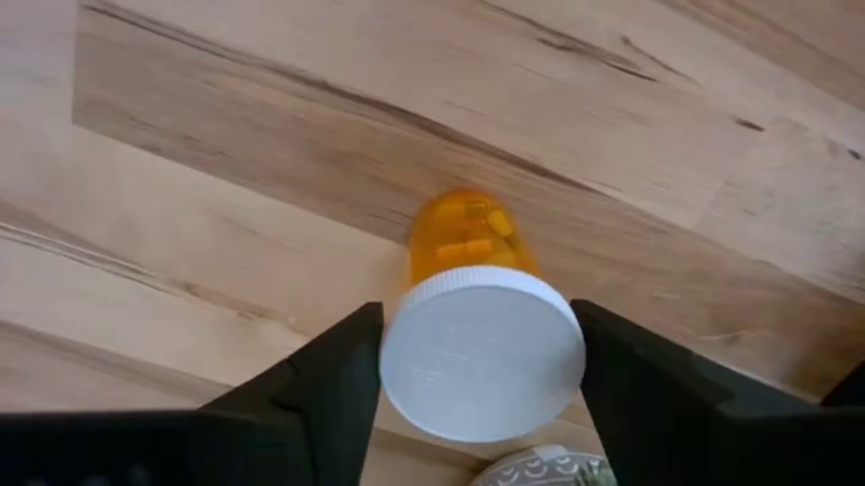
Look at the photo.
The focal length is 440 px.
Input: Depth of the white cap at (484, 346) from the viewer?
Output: I'd estimate 0.089 m.
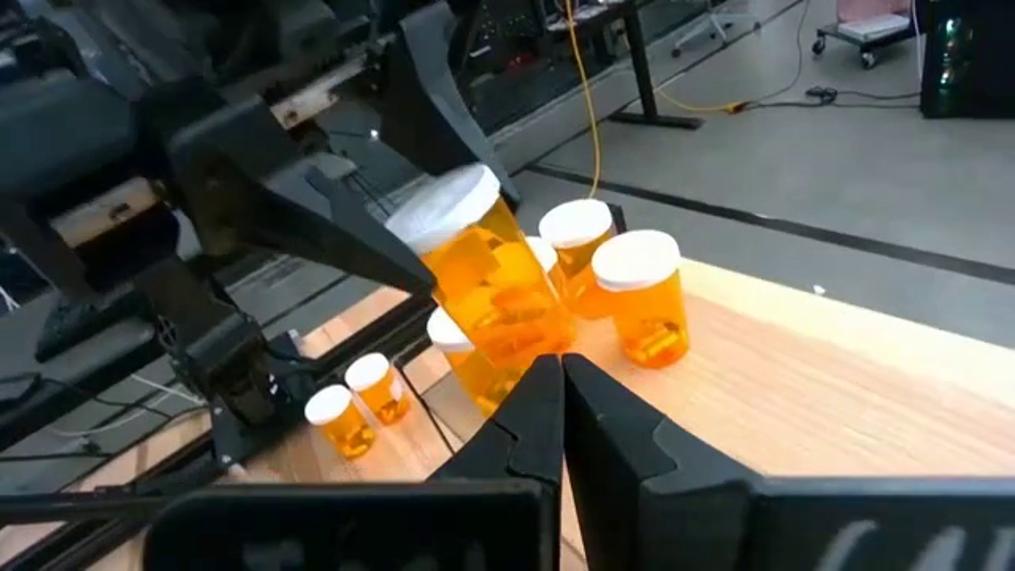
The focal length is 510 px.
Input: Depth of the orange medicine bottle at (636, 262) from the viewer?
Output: I'd estimate 0.266 m.
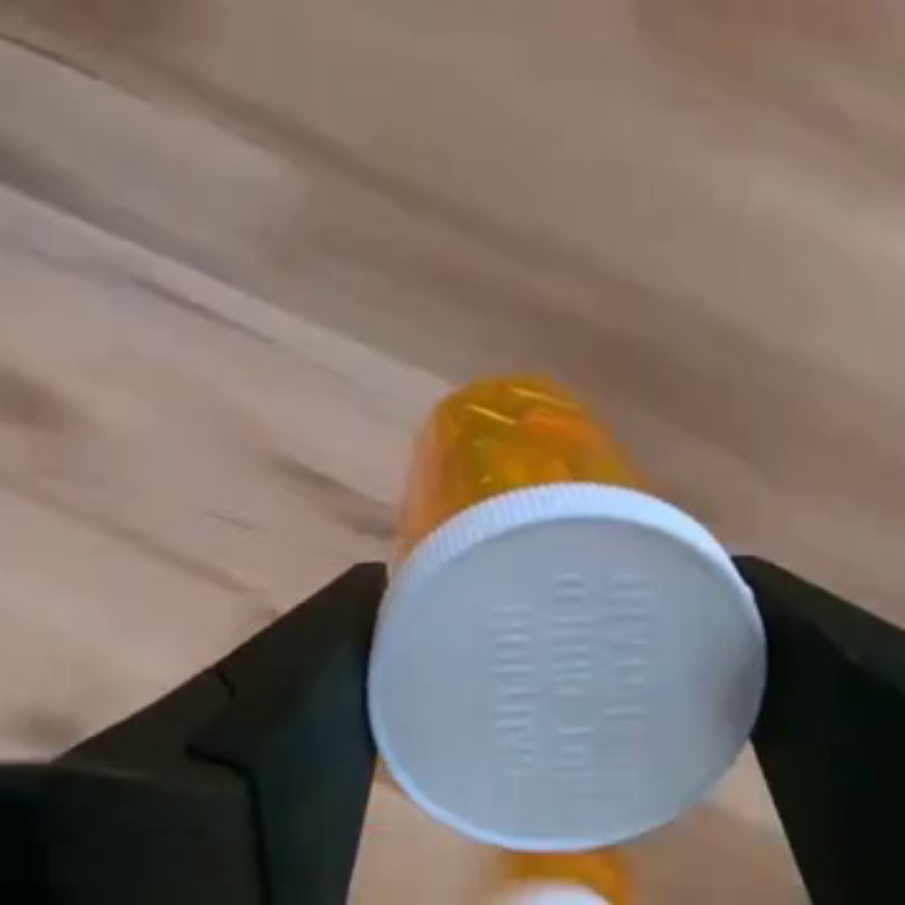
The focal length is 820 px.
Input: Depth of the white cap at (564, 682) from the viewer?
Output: I'd estimate 0.088 m.
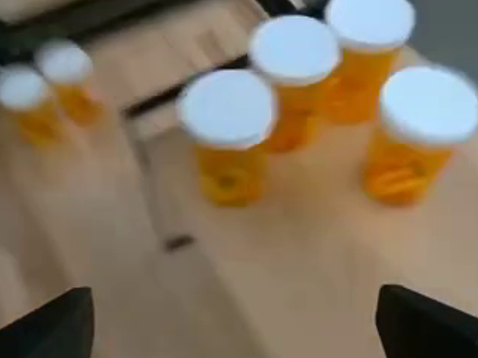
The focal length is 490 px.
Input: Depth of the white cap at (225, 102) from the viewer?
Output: I'd estimate 0.229 m.
